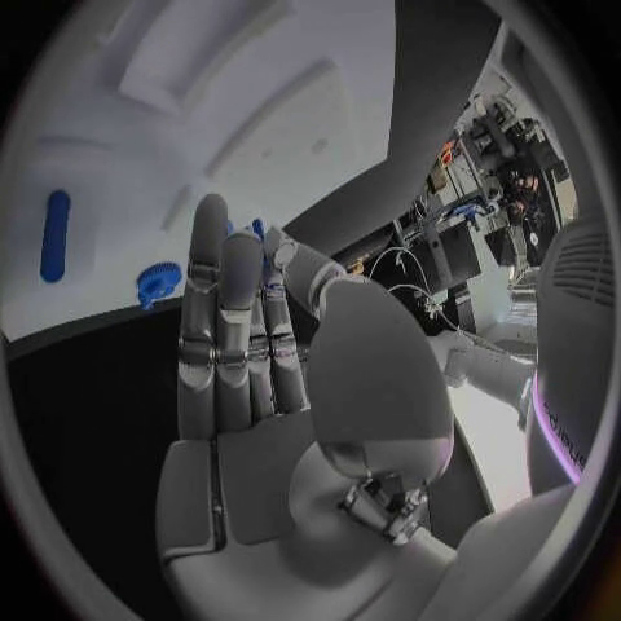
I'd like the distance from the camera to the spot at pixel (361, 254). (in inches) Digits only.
58.4
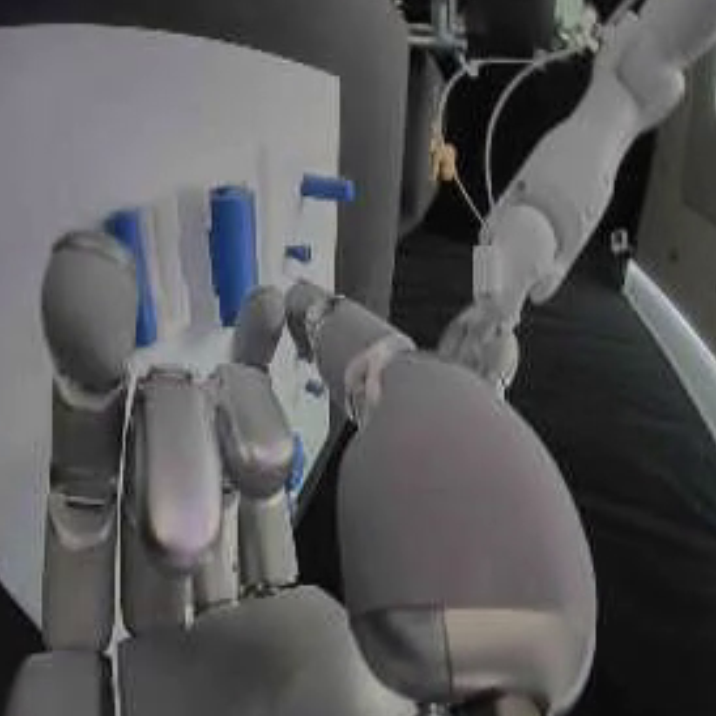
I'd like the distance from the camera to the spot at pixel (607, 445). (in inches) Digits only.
52.3
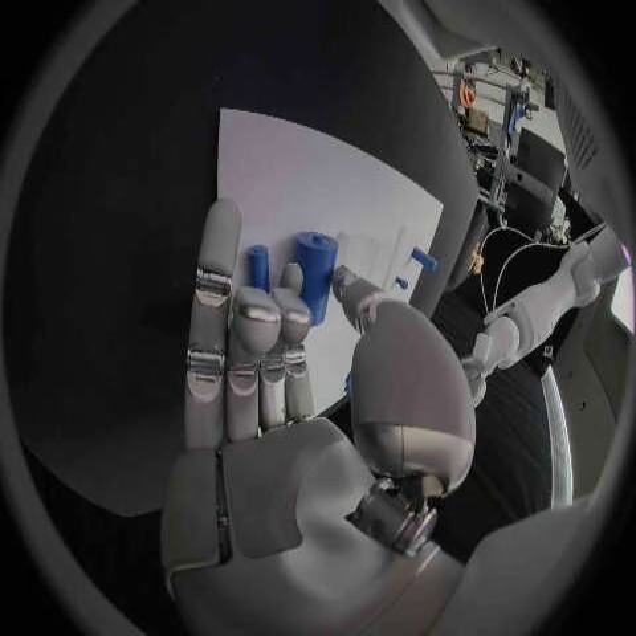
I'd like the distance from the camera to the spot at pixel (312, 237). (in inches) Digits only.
5.1
